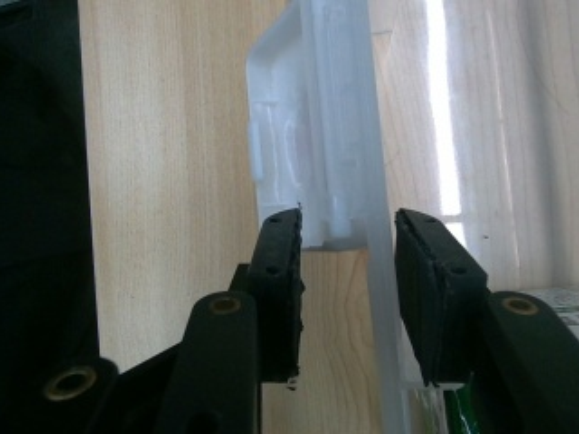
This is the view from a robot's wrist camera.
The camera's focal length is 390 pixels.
**Estimate the distance that separates pixel [11, 165] and pixel [431, 330]. (in cm)**
About 24.4 cm.

**What's the depth to pixel [140, 259] in cm?**
About 19.1 cm.

**Estimate depth: pixel [208, 105]. (in cm)**
About 18.9 cm.

**From pixel [429, 196], how far is pixel [140, 259] in cm?**
About 13.7 cm.

